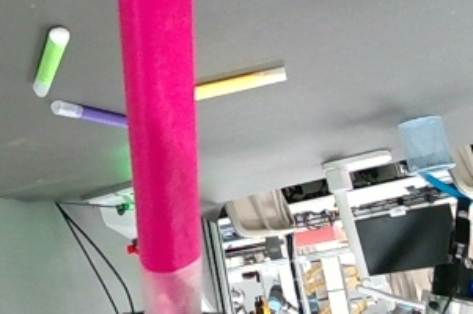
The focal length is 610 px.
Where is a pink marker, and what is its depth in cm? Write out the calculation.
Position in the image: (150, 44)
Opposite edges: (126, 95), (193, 93)
Apparent span = sqrt((193 - 126)^2 + (95 - 93)^2) = 67 px
Physical span ≈ 1.4 cm
Distance from the camera = focal length * physical span / apparent span = 610 * 1.4 / 67 = 12.7 cm
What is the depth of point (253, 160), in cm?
121.7
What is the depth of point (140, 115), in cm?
12.4
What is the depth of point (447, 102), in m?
1.008
